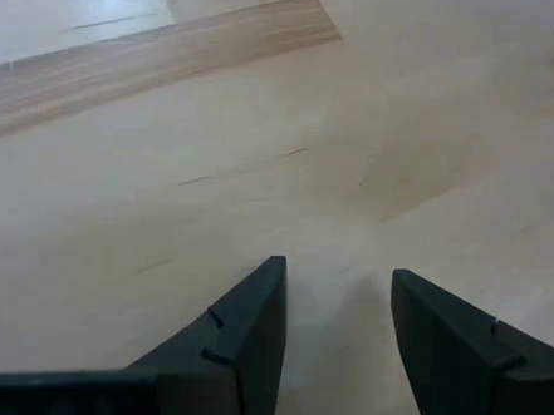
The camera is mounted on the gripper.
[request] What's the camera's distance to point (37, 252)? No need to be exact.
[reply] around 0.10 metres
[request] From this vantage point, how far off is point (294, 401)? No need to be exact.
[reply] around 0.10 metres
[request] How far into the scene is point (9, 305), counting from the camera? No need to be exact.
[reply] around 0.10 metres
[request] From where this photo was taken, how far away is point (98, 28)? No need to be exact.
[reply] around 0.12 metres
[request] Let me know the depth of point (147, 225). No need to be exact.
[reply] around 0.11 metres
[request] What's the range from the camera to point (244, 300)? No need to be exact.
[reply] around 0.08 metres
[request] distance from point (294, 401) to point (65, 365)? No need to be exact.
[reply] around 0.05 metres
